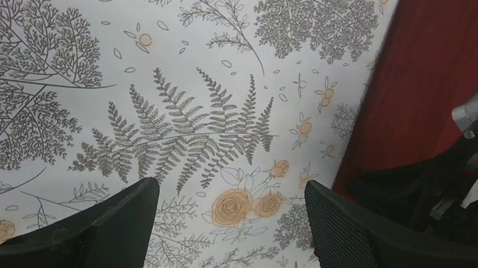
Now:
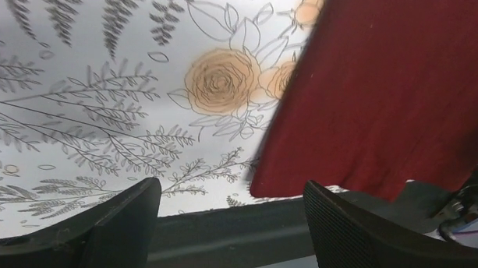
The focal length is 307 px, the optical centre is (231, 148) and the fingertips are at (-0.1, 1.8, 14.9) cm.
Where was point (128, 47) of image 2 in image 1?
[187, 190]
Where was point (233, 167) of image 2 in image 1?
[231, 263]
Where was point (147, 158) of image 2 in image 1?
[180, 257]
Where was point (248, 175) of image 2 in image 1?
out of view
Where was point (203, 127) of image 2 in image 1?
[217, 234]
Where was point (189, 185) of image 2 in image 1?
out of view
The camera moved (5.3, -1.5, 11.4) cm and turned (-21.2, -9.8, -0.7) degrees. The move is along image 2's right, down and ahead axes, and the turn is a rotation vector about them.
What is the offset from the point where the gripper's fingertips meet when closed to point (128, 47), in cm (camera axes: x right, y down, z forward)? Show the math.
Same point in image 1: (187, 190)
Lens distortion: small
Corrected for the turn = (187, 190) rotated by (21.2, 9.8, 0.7) degrees = (240, 74)
Disparity in x = 240 - 128 = 112 px
Pixels from centre = 240 - 231 = 9 px
Depth = (focal length * move right - pixels from centre * move ahead) / disparity = (307 * 5.3 - 9 * 11.4) / 112 = (1627.1 - 102.6) / 112 = 1524.5 / 112 = 13.6 cm
Right of the camera = (x - centre x) * depth / focal length = (128 - 231) * 13.6 / 307 = -4.6 cm
Down from the camera = (y - centre y) * depth / focal length = (47 - 148) * 13.6 / 307 = -4.5 cm
From the fingertips = (right, down, depth) - fingertips = (-4.6, -4.5, 13.6) - (-0.1, 1.8, 14.9) = (-4.5, -6.3, -1.3) cm
Between the fingers? no
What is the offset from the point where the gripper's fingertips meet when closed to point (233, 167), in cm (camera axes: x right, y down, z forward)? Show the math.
Same point in image 1: (231, 263)
Lens distortion: small
Corrected for the turn = (231, 263) rotated by (21.2, 9.8, 0.7) degrees = (282, 145)
Disparity in x = 282 - 233 = 49 px
Pixels from centre = 282 - 231 = 51 px
Depth = (focal length * move right - pixels from centre * move ahead) / disparity = (307 * 5.3 - 51 * 11.4) / 49 = (1627.1 - 581.4) / 49 = 1045.7 / 49 = 21.3 cm
Right of the camera = (x - centre x) * depth / focal length = (233 - 231) * 21.3 / 307 = 0.1 cm
Down from the camera = (y - centre y) * depth / focal length = (167 - 148) * 21.3 / 307 = 1.3 cm
From the fingertips = (right, down, depth) - fingertips = (0.1, 1.3, 21.3) - (-0.1, 1.8, 14.9) = (0.2, -0.5, 6.4) cm
Between the fingers? no
